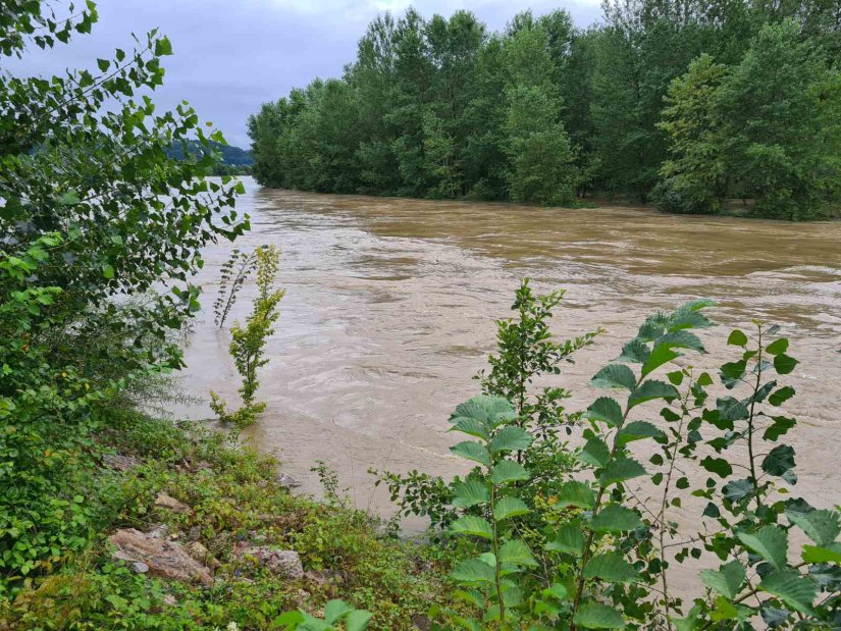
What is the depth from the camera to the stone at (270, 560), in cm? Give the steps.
Edges: (234, 548), (304, 575)
Actual size across the line of sight ≈ 38.2 cm
Apparent size = √((304 − 234)² + (575 − 548)²) = 75 px
Focal length ≈ 580 px
Depth = focal length × actual size / apparent size = 580 × 38.2 / 75 = 295.4 cm
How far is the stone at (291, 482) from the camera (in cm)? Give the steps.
Edges: (279, 476), (300, 486)
Actual size across the line of sight ≈ 18.2 cm
Apparent size = √((300 − 279)² + (486 − 476)²) = 23 px
Depth = focal length × actual size / apparent size = 580 × 18.2 / 23 = 459.0 cm
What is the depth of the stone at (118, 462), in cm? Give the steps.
Edges: (102, 459), (138, 464)
Actual size across the line of sight ≈ 22.8 cm
Apparent size = √((138 − 102)² + (464 − 459)²) = 36 px
Depth = focal length × actual size / apparent size = 580 × 22.8 / 36 = 367.3 cm
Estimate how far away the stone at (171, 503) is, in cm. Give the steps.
Edges: (156, 497), (189, 510)
Actual size across the line of sight ≈ 19.9 cm
Apparent size = √((189 − 156)² + (510 − 497)²) = 35 px
Depth = focal length × actual size / apparent size = 580 × 19.9 / 35 = 329.8 cm
